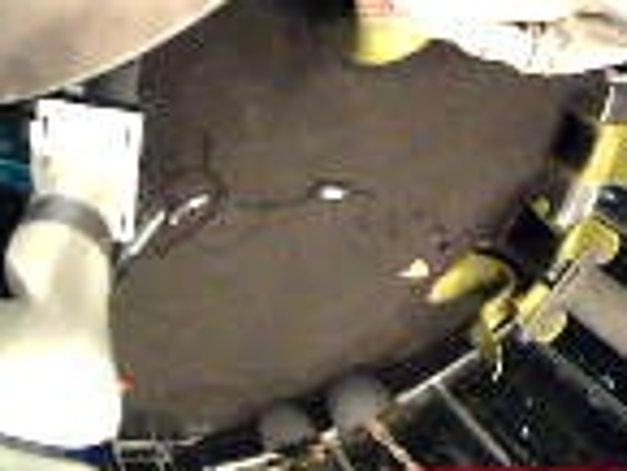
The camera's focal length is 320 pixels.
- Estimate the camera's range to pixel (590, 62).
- approx. 0.49 m
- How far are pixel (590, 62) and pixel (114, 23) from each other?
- approx. 0.86 m
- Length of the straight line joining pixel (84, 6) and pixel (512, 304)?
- approx. 3.28 m
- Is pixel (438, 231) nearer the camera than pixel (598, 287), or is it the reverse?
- pixel (438, 231)
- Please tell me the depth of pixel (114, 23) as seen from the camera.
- approx. 0.23 m
